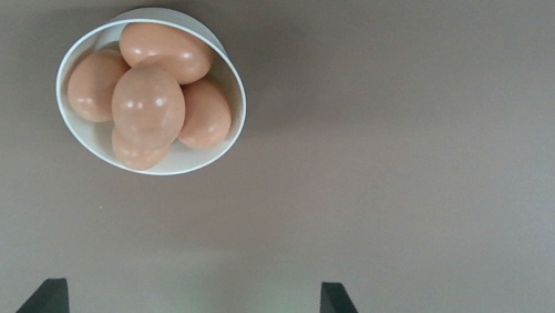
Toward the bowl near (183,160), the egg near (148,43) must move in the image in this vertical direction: down.
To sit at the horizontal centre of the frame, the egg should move right.
